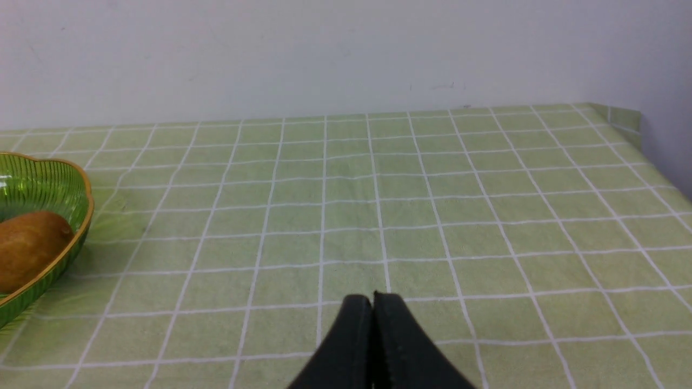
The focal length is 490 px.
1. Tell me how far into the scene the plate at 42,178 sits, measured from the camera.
Roughly 43.7 cm
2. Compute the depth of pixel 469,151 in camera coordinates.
Roughly 53.6 cm
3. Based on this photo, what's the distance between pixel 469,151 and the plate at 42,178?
Roughly 41.5 cm
